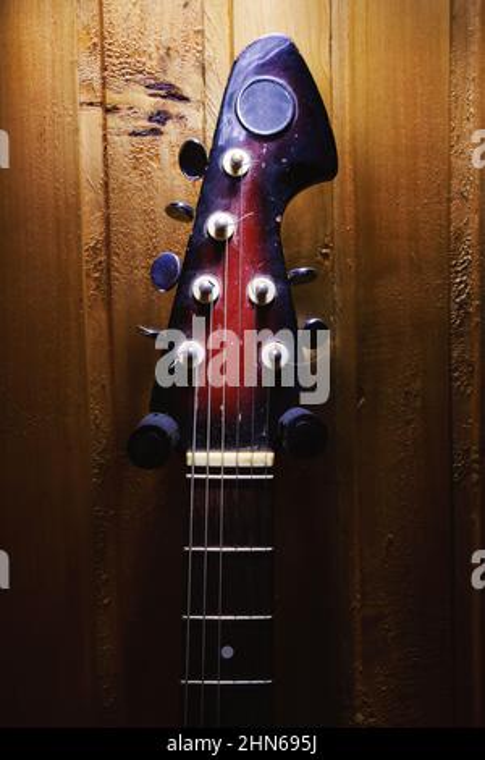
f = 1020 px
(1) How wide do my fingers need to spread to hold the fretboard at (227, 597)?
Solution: 0.043 metres
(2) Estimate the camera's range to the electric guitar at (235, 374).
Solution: 0.508 metres
